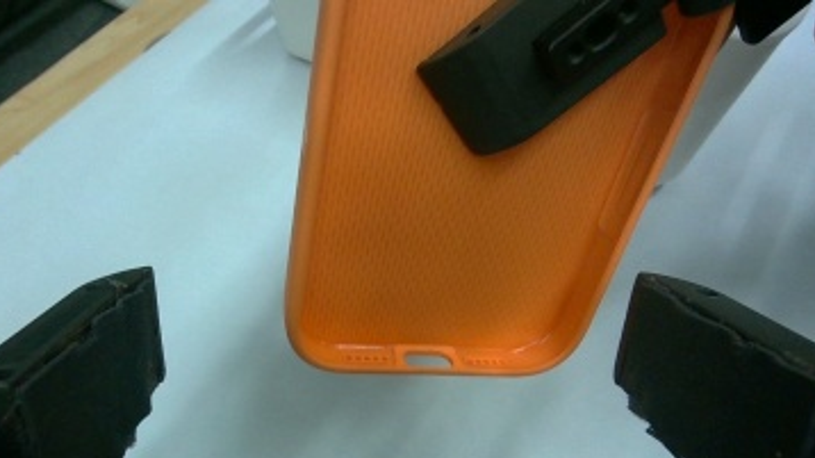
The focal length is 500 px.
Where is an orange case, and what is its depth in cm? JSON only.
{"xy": [456, 247], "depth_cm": 11.5}
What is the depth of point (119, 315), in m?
0.078
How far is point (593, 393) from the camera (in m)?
0.213
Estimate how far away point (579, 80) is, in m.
0.091
